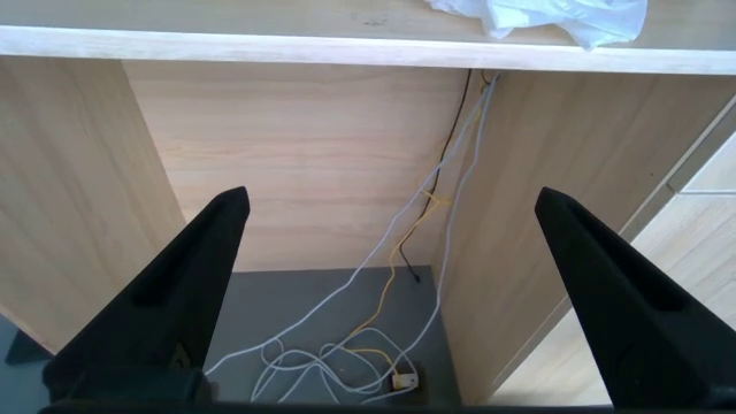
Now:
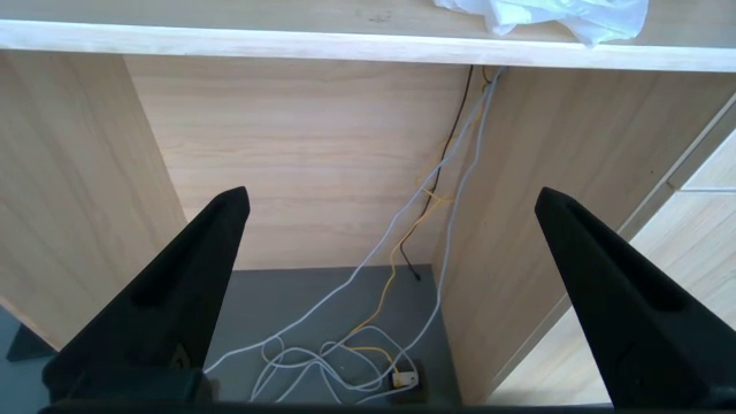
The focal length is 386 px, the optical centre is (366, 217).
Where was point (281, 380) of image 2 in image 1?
[280, 382]
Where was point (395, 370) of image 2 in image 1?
[394, 372]
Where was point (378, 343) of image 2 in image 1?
[378, 345]
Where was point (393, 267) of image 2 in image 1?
[393, 268]
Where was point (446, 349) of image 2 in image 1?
[446, 350]
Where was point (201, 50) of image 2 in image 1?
[195, 55]
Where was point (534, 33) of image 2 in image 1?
[531, 37]
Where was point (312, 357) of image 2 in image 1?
[311, 359]
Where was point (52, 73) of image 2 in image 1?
[48, 76]
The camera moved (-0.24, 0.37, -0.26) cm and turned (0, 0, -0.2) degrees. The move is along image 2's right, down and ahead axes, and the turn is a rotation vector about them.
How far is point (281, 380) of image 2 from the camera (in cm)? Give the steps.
Match in image 1: (280, 382)
Lens distortion: small
Without the rotation = (280, 382) rotated by (0, 0, 0.2) degrees = (279, 382)
Disparity in x = 279 - 281 = -2 px, too small to triangulate
Depth by eye: about 102.1 cm
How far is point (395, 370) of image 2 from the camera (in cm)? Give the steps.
Match in image 1: (394, 372)
Lens distortion: small
Without the rotation = (394, 372) rotated by (0, 0, 0.2) degrees = (393, 372)
Disparity in x = 393 - 395 = -2 px, too small to triangulate
Depth by eye: about 104.2 cm
